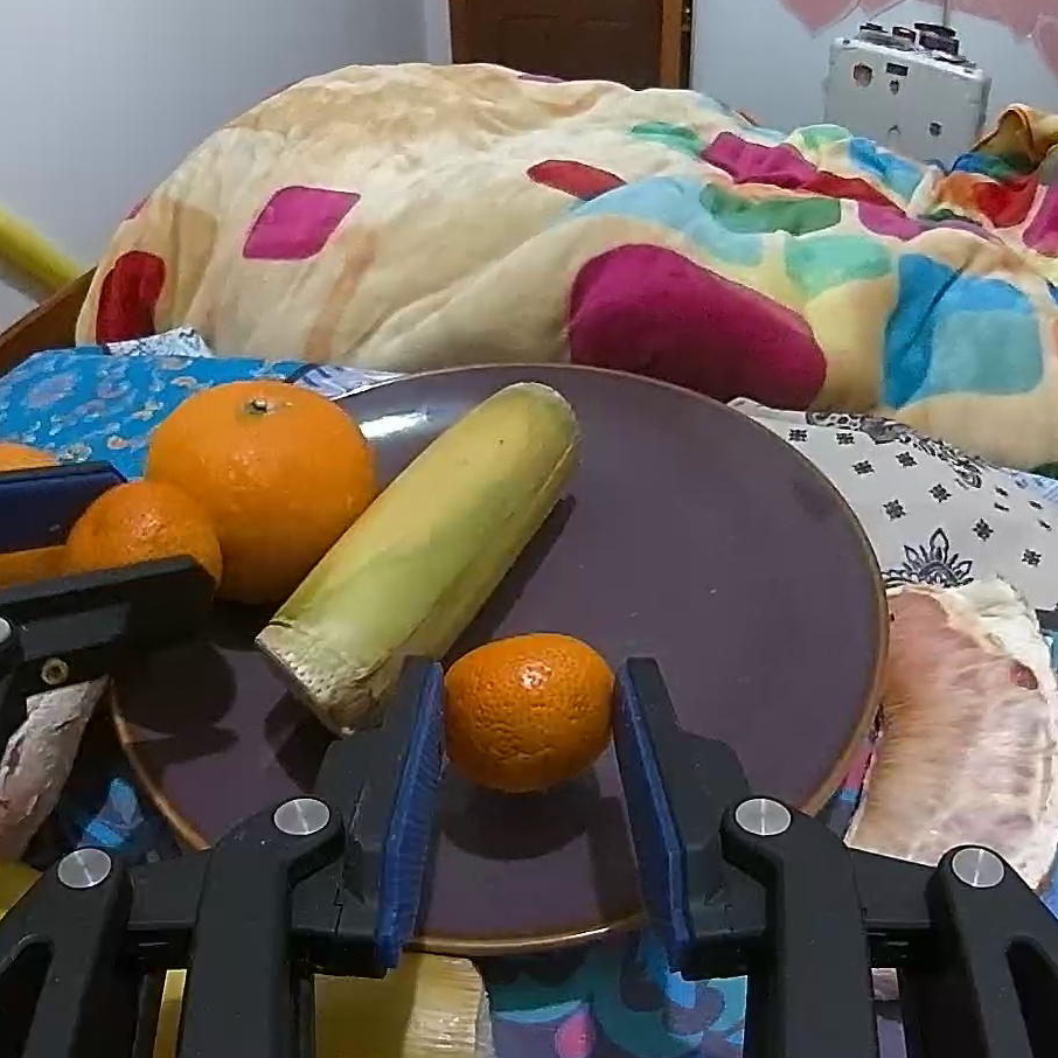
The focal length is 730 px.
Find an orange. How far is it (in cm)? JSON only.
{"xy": [530, 700], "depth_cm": 11.5}
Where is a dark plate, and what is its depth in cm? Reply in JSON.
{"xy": [700, 547], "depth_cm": 19.2}
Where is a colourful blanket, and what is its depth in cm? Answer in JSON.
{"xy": [1056, 304], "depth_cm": 41.1}
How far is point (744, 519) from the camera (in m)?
0.19
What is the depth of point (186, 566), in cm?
12.1
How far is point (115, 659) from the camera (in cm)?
10.5
